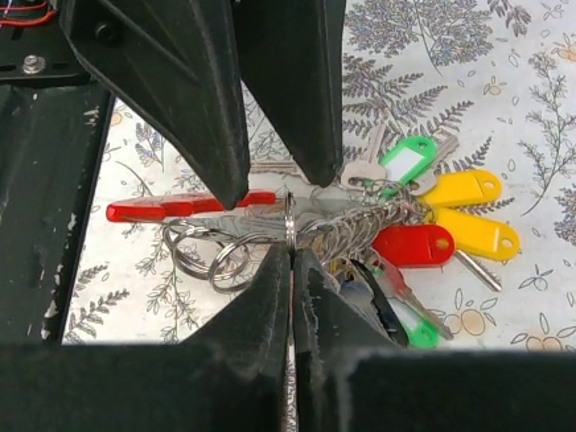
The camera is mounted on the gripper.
1. Seen from the wrist camera, should the robot steer its gripper left or right to approach the yellow tag at <482, 237>?
Right.
2. Moving the red tag at <410, 246> which way, left or right, would make it less off-centre in the picture?
Left.
